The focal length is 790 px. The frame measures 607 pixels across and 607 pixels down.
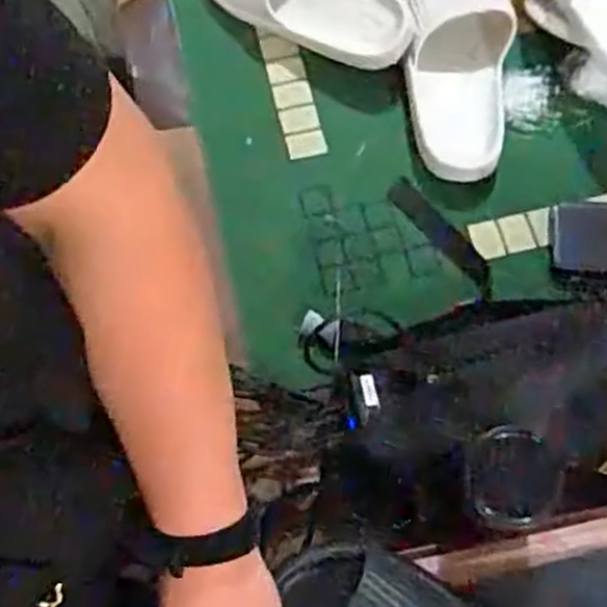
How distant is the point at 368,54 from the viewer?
798 mm

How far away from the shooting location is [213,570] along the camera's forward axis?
1.466 feet

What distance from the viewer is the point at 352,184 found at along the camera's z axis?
0.787 m

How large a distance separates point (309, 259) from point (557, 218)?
242 millimetres

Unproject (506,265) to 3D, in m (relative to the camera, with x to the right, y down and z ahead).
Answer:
(0.193, -0.036, 0.757)

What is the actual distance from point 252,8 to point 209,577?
0.580 m

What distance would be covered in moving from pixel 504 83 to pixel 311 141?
0.208 meters

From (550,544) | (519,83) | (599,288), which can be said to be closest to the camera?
(550,544)

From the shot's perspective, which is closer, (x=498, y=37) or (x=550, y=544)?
(x=550, y=544)

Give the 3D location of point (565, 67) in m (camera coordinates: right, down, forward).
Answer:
(0.266, -0.239, 0.804)

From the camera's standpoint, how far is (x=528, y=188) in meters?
0.783

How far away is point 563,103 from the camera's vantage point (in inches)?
31.43

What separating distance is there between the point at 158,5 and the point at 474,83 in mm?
351

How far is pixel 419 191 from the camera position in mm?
777

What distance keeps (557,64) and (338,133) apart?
235 millimetres

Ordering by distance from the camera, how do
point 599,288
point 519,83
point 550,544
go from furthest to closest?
point 519,83 > point 599,288 > point 550,544

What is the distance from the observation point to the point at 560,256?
75.6 centimetres

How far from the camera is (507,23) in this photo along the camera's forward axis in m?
0.782

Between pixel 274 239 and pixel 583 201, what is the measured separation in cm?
30.3

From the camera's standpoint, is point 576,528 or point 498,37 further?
point 498,37

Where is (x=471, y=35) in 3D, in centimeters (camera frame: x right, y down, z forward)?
(16.7, -26.6, 78.9)

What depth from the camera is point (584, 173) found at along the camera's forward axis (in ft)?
2.577
